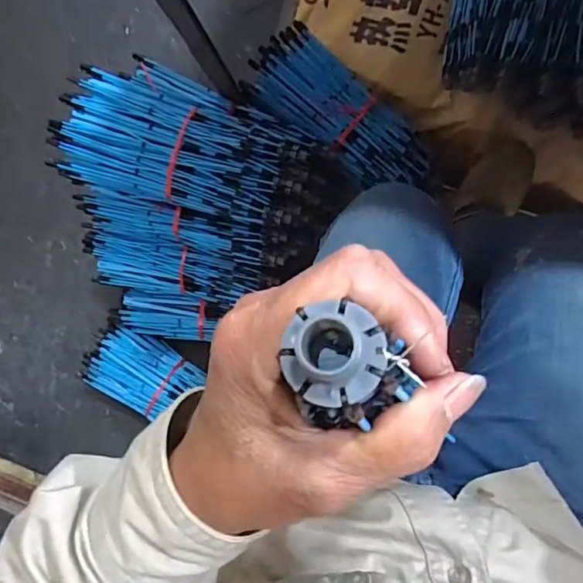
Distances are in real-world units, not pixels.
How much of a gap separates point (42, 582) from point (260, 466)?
121mm

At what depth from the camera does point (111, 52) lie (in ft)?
3.349

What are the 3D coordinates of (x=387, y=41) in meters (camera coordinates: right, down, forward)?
(0.143, -0.372, 0.777)

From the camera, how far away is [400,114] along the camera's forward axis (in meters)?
0.804

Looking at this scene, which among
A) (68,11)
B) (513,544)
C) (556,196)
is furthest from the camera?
(68,11)

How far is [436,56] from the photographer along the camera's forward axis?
766 millimetres

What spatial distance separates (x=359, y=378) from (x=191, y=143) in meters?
0.587

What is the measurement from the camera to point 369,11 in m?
0.777

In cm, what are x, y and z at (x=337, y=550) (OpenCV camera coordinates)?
(2.8, 15.8, 32.0)

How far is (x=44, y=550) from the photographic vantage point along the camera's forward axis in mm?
212

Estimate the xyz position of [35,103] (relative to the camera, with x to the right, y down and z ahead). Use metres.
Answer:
(-0.517, -0.378, 1.054)

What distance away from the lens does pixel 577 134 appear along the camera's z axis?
0.734 m

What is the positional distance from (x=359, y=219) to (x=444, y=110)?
0.424 metres

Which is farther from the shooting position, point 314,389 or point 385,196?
point 385,196

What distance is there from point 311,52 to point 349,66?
6.9 centimetres

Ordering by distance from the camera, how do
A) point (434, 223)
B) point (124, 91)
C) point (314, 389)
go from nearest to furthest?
point (314, 389)
point (434, 223)
point (124, 91)

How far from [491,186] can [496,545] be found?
0.573 metres

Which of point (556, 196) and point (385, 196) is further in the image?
point (556, 196)

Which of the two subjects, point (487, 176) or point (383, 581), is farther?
point (487, 176)

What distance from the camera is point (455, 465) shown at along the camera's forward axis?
1.450 ft

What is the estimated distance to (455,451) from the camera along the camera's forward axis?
1.459ft

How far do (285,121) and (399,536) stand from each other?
0.570 meters

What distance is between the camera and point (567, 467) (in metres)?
0.394
